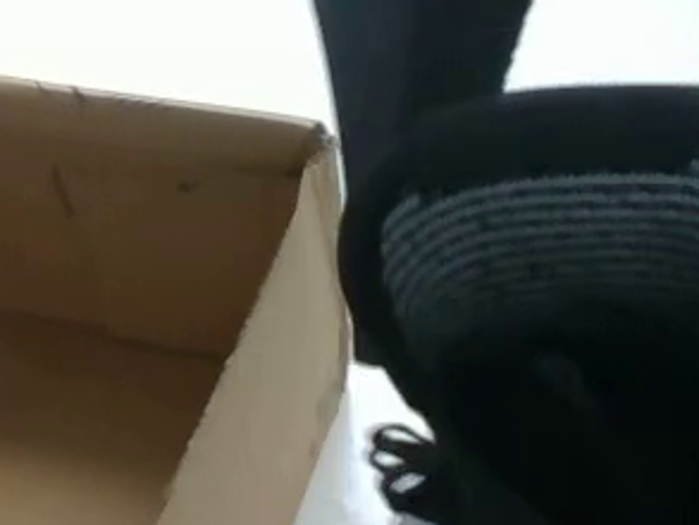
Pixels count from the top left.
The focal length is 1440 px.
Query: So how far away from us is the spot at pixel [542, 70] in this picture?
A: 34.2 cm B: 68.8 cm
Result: B
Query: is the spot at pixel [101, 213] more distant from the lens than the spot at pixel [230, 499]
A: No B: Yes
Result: B
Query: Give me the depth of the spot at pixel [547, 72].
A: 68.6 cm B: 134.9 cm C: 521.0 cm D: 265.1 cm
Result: A
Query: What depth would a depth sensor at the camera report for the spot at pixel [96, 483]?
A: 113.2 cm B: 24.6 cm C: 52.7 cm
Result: C
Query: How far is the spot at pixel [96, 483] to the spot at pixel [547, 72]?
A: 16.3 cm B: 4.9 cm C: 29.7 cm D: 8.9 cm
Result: C
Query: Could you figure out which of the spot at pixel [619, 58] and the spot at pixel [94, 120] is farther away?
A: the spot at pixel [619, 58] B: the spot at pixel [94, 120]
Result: A
